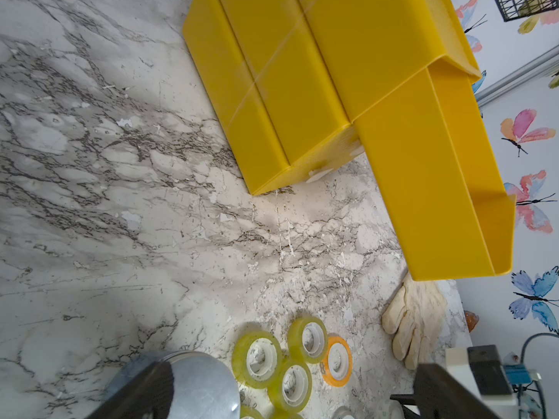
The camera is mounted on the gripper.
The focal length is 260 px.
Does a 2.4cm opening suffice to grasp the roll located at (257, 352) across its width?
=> no
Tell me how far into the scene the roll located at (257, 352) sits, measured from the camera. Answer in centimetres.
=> I'd estimate 26.0cm.
